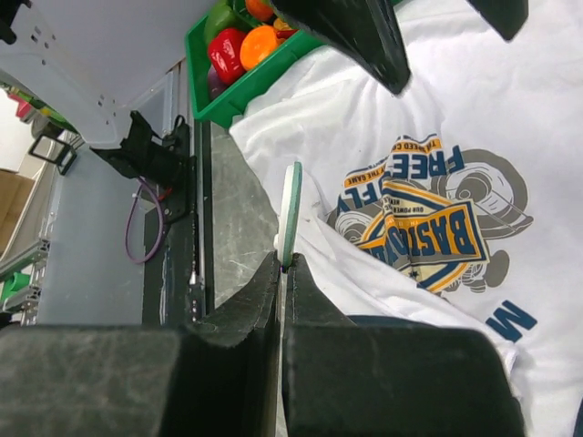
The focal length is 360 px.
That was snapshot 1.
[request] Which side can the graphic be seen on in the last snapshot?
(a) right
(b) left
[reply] a
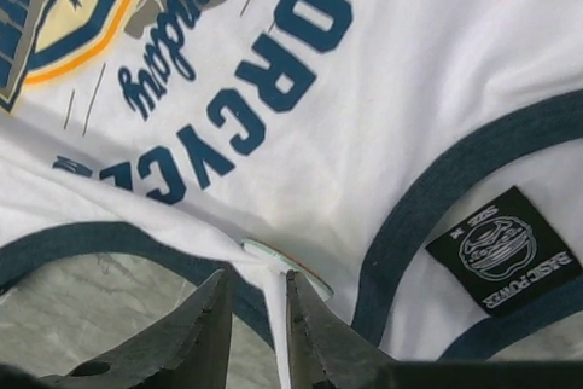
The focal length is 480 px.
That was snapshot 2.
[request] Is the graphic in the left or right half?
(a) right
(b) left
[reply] a
